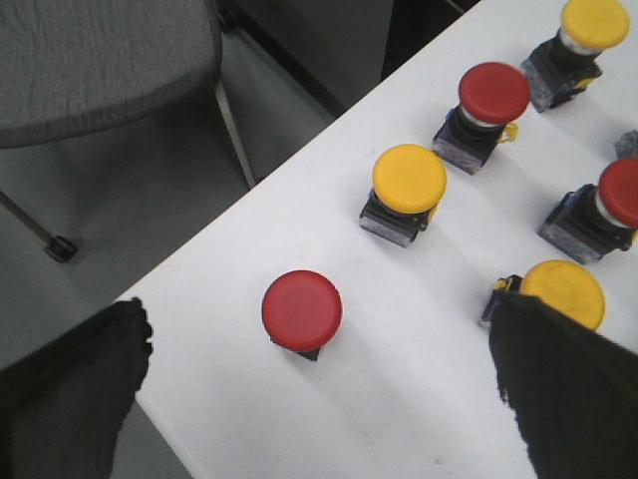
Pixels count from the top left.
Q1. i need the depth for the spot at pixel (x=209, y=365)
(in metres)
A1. 0.29 m

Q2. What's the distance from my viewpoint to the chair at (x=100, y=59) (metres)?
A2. 0.72 m

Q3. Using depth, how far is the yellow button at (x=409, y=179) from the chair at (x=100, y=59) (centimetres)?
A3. 63 cm

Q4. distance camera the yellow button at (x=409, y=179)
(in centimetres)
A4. 25 cm

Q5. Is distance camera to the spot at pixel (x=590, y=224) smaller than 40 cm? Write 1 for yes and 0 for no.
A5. 1

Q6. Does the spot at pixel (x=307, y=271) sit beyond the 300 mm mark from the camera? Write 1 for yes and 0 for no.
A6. 0

